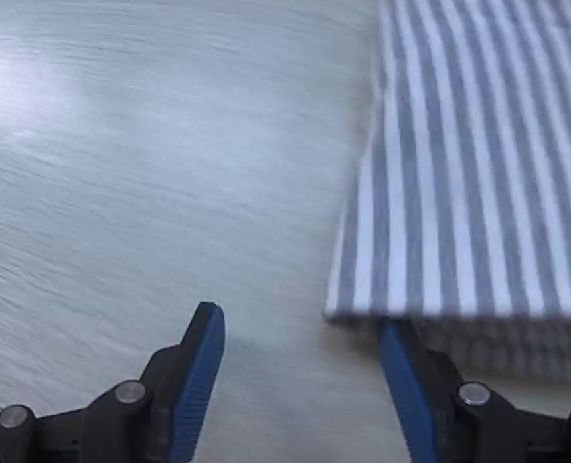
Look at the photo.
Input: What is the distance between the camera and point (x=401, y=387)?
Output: roughly 3.8 inches
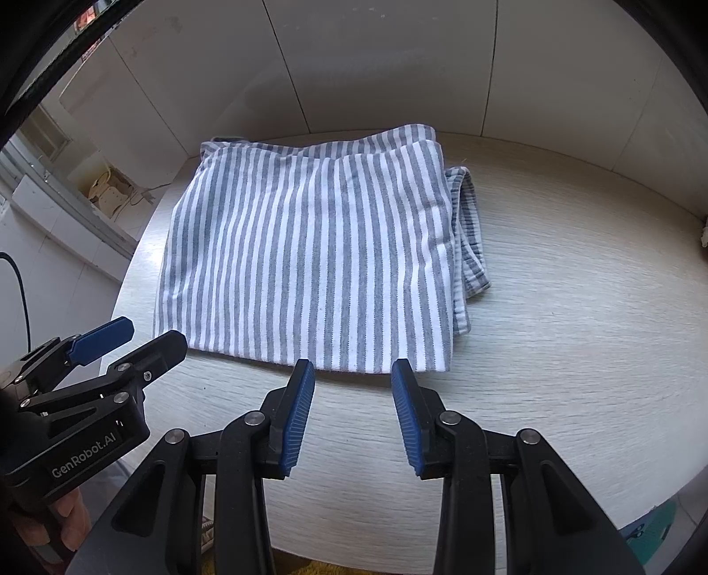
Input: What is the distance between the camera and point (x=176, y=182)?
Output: roughly 11.8 inches
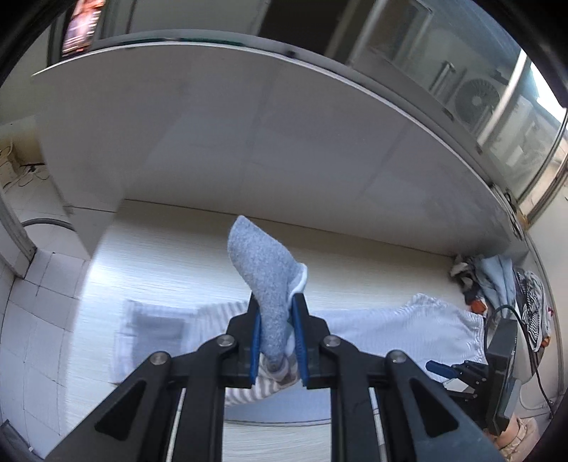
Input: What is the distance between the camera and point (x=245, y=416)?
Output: roughly 7.8 inches
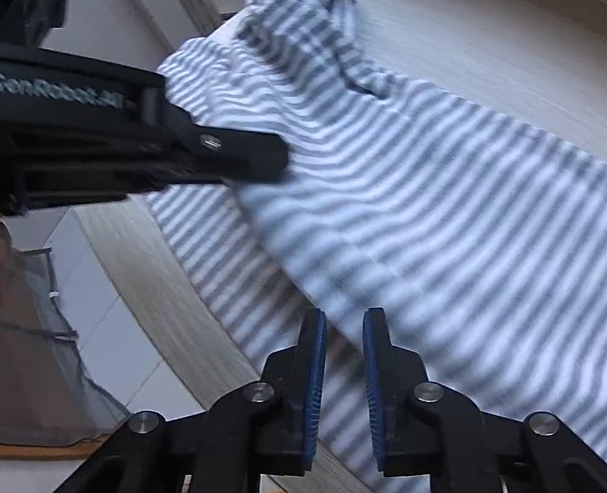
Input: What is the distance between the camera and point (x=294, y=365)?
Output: roughly 3.6 inches
